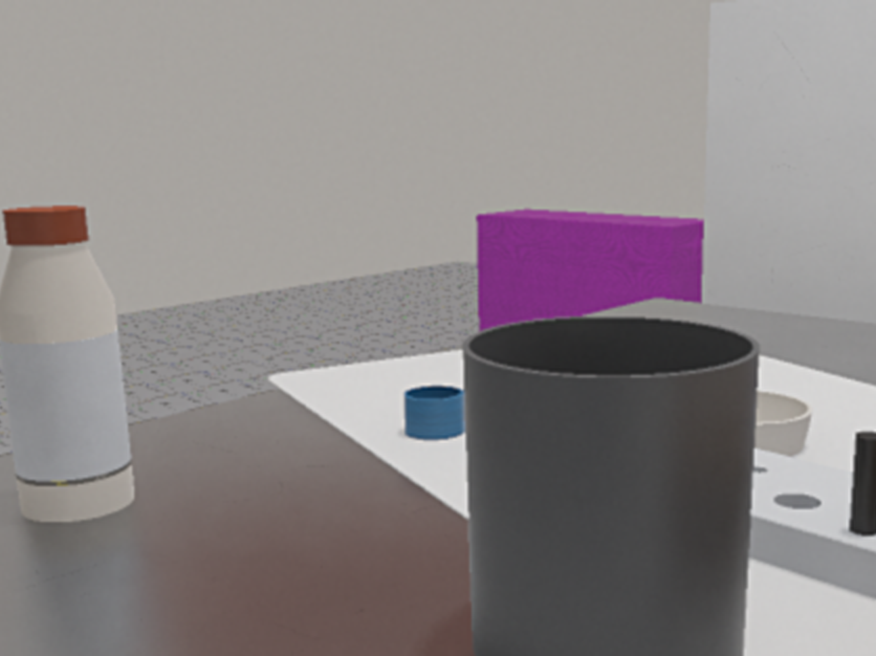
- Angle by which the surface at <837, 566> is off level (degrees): 90
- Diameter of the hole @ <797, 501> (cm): 1.7
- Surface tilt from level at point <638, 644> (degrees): 89
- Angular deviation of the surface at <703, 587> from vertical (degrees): 1
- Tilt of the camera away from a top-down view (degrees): 79
